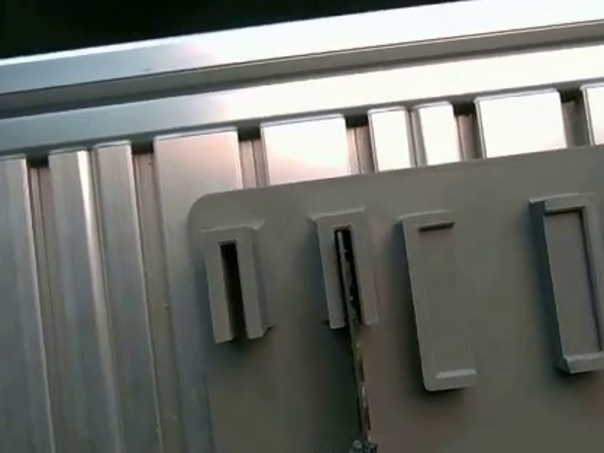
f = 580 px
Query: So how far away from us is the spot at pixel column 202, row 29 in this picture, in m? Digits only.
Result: 1.052
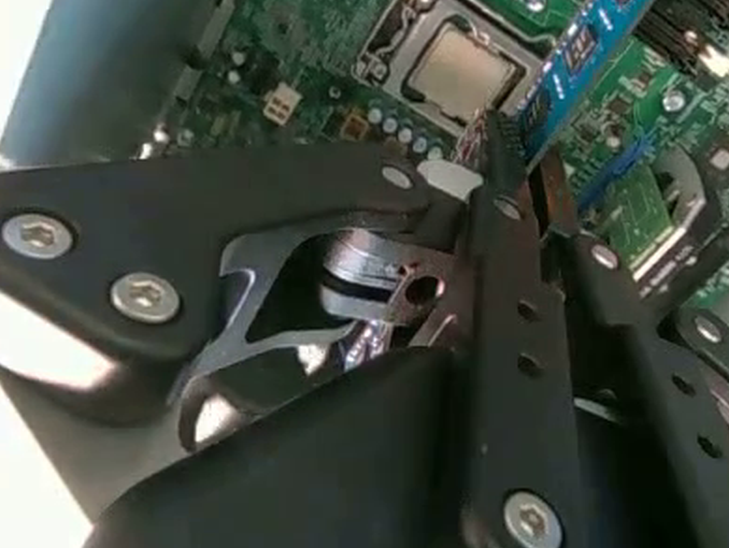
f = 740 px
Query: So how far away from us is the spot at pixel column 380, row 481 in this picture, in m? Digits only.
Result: 0.073
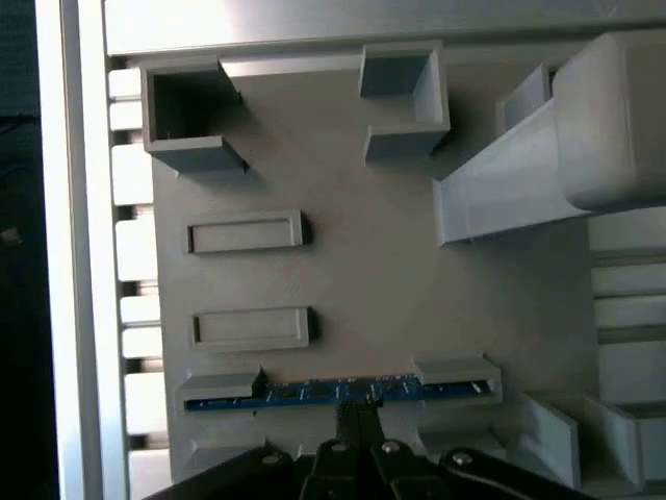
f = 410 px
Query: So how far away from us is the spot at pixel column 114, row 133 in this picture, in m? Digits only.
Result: 0.217
